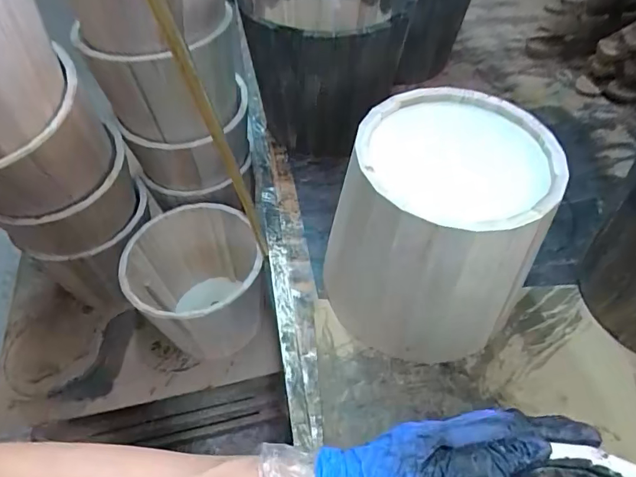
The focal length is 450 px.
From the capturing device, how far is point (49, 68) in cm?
55.2

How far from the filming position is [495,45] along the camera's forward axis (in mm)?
818

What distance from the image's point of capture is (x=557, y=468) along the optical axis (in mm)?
250

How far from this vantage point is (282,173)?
650 mm

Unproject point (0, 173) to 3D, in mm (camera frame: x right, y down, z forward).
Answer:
(-368, -75, 521)

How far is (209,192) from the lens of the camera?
0.802 m

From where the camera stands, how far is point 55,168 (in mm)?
587

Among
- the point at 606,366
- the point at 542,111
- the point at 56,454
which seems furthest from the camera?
the point at 542,111

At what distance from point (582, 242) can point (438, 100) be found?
0.296 m

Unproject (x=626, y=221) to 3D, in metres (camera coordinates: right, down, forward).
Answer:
(0.295, -0.017, 0.430)

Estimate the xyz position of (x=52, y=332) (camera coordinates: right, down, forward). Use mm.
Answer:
(-523, 186, 887)

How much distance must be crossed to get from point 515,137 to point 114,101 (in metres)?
0.570

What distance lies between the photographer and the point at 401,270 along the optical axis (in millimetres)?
400

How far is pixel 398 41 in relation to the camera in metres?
0.540

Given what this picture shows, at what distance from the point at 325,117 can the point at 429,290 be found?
387mm

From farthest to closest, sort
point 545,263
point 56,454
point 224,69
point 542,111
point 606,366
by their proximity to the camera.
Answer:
1. point 224,69
2. point 542,111
3. point 545,263
4. point 606,366
5. point 56,454

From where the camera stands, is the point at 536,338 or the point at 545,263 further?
the point at 545,263

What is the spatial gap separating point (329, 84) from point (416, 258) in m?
0.317

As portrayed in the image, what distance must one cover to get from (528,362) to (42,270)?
2.979ft

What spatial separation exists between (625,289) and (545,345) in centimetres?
9.8

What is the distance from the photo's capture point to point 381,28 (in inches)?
19.85

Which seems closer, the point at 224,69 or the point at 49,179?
the point at 49,179

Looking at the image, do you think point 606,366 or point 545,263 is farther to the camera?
point 545,263
